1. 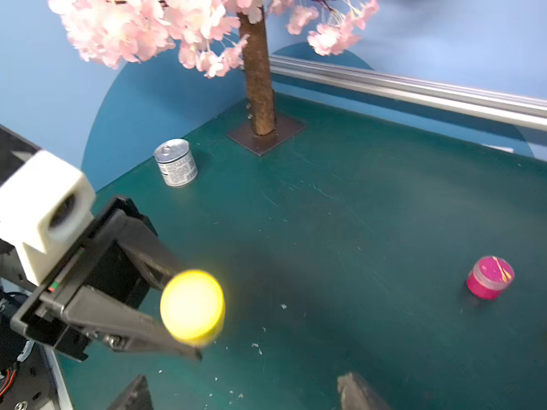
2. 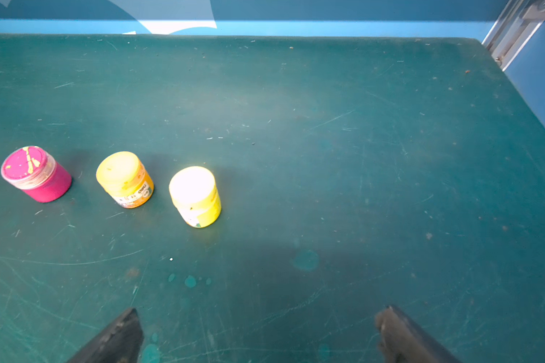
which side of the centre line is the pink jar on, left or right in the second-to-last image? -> Right.
